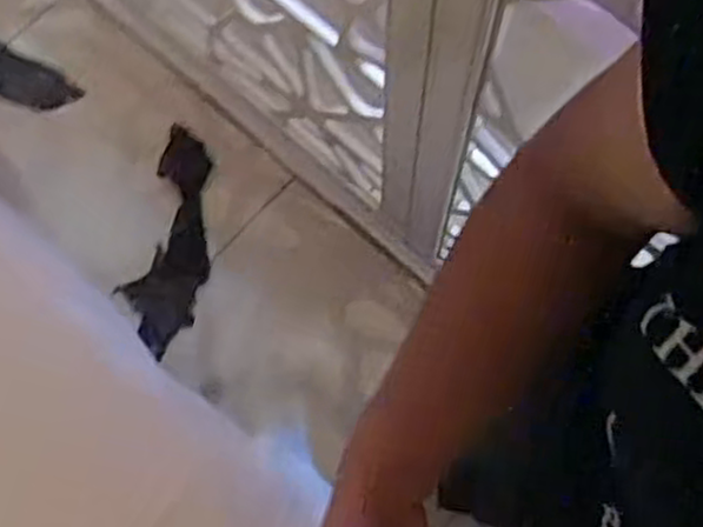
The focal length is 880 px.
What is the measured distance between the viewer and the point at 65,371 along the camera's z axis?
39.29 inches

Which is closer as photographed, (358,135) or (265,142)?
(358,135)

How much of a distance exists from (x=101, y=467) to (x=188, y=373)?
1.314 ft

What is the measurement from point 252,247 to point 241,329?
134 millimetres

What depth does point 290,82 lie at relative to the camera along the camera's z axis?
50.77 inches

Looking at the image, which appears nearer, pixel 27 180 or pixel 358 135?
pixel 358 135

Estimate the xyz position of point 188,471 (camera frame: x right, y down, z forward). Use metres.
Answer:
(-0.188, 0.240, 1.013)

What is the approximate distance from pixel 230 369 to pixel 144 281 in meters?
0.20

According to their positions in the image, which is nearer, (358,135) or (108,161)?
(358,135)

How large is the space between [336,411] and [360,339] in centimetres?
24.3

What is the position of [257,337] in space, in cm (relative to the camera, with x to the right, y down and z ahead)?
(-15.2, 11.9, 141.7)

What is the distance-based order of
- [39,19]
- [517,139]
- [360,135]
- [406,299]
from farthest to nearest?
1. [39,19]
2. [406,299]
3. [360,135]
4. [517,139]

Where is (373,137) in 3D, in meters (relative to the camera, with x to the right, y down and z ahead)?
(0.032, -0.179, 1.241)

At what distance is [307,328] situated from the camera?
1423 mm

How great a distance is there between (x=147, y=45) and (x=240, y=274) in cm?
42.4

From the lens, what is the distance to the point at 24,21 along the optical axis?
160.9cm

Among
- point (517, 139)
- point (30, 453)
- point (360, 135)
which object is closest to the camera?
point (517, 139)

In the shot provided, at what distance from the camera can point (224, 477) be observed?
1020 millimetres

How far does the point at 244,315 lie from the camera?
141.5 centimetres

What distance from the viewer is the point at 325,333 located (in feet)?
4.68

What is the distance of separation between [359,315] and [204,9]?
55.0 cm

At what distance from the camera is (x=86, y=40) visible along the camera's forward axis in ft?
4.97

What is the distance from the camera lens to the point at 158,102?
1.48 metres
